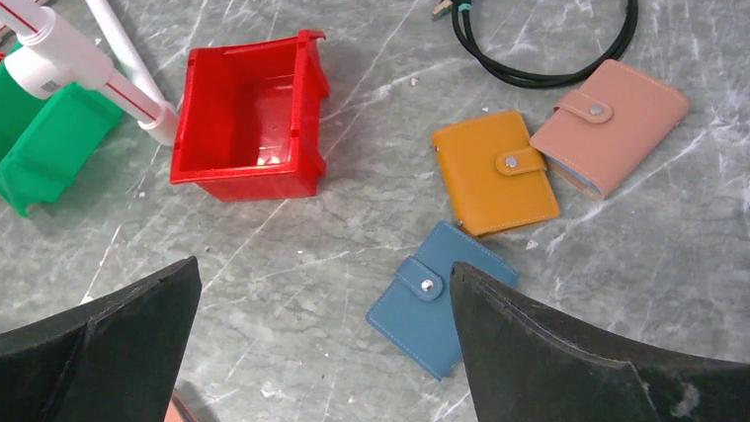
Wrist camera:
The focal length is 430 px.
Test: the card holder at (618, 115) width greater than 10 cm?
(A) No (B) Yes
Answer: A
